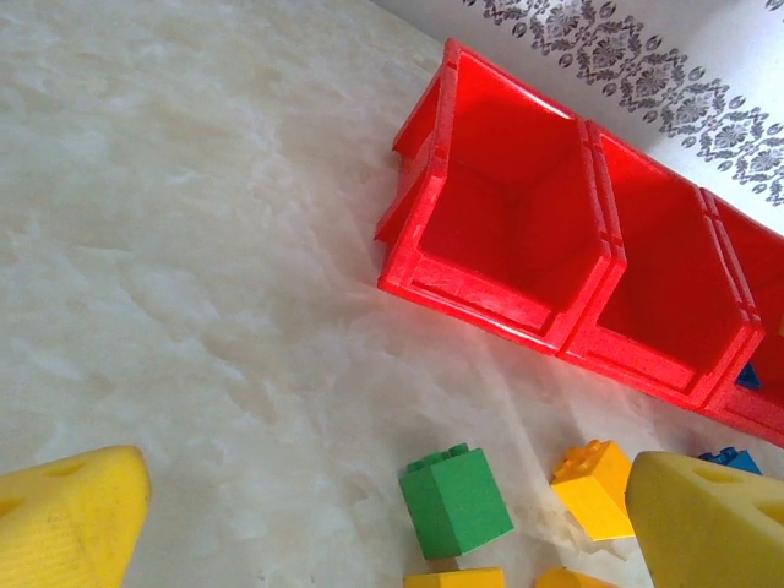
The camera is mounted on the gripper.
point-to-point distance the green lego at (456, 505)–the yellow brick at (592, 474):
8.9 centimeters
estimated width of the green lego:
4.3 centimeters
